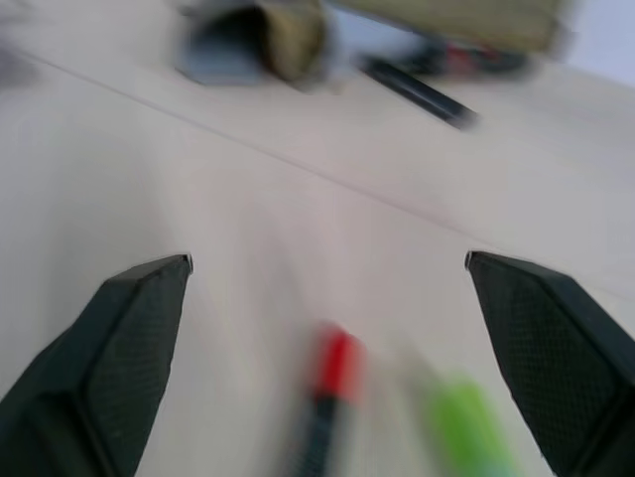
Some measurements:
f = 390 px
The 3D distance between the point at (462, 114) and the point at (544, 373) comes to 357 mm.
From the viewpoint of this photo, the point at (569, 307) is 66 mm away.
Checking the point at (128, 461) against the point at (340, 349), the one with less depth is the point at (128, 461).
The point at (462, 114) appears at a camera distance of 380 mm.
